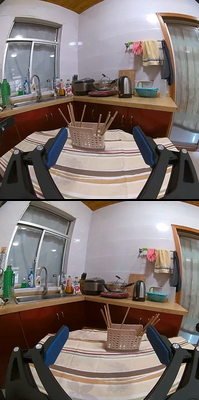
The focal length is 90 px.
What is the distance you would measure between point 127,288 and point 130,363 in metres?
1.139

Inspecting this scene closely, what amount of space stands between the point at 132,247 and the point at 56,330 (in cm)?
154.5

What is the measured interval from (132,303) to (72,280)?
99.1 cm

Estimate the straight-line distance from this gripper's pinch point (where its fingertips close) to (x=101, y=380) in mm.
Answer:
299

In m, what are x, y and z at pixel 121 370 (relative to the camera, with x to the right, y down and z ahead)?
(0.087, 0.298, 0.314)

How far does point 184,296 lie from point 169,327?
929mm

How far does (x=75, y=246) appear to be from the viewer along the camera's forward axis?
153.9 centimetres

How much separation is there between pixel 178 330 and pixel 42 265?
196.1 cm

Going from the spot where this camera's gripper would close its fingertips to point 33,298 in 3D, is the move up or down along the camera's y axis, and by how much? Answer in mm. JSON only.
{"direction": "up", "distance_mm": 58}

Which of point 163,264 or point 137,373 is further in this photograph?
point 163,264

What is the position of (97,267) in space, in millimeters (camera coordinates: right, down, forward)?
(-48, -614, 1682)

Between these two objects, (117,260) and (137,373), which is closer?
(137,373)

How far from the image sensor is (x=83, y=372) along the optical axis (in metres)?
0.297

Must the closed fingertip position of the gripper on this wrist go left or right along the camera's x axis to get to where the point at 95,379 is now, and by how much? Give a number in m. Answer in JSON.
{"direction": "left", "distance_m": 0.036}

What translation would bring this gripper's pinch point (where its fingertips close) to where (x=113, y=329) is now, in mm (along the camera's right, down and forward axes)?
(53, 99, 287)

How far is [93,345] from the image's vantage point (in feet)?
1.658

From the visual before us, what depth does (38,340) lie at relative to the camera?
650 mm

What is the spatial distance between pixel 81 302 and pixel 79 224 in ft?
5.317

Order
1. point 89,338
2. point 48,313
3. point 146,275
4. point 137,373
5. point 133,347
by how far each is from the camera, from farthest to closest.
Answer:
point 146,275
point 48,313
point 89,338
point 133,347
point 137,373

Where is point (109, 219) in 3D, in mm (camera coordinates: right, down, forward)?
(155, -1662, 1407)

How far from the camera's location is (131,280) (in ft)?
4.363

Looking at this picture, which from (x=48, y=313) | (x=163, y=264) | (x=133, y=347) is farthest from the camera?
(x=163, y=264)

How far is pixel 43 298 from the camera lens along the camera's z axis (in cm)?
84.2

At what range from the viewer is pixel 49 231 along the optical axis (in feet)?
3.600

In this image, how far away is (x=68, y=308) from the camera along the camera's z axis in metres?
0.944

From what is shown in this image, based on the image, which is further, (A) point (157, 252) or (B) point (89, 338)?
(A) point (157, 252)

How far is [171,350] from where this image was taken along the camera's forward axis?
56 millimetres
